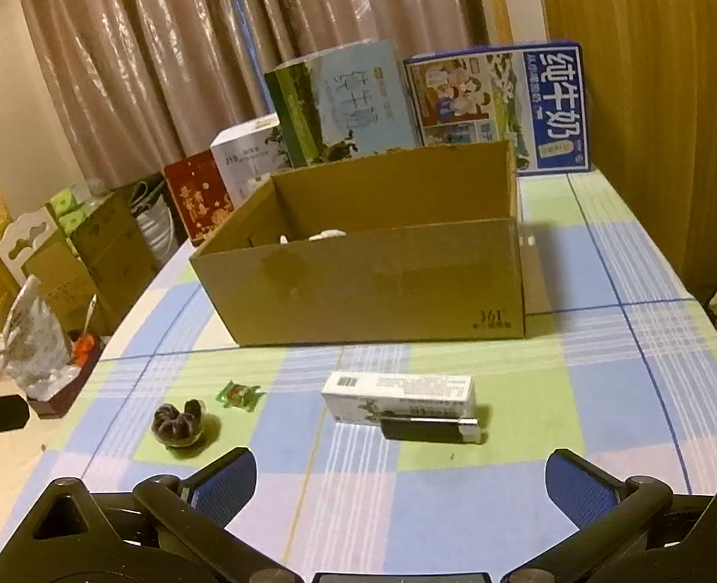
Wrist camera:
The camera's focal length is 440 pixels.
1. depth from camera for the spot at pixel 59,334
(Unit: metres) Reply in plain English.
The camera's distance to the spot at pixel 59,334 comes out to 1.125 m.
2. Estimate the distance that separates the spot at pixel 59,334 and the spot at pixel 421,96. (Unit: metres) Reply in plain English.
The real-world distance between the spot at pixel 59,334 and the spot at pixel 421,96 is approximately 1.185 m.
3. Between the spot at pixel 345,405 and the spot at pixel 642,541, what's the distance, in metres? Reply in plain English.
In the real scene, the spot at pixel 345,405 and the spot at pixel 642,541 are separated by 0.317 m, point to point.
4. The spot at pixel 470,429 — depth, in metres? Reply in plain English.
The depth of the spot at pixel 470,429 is 0.315 m.
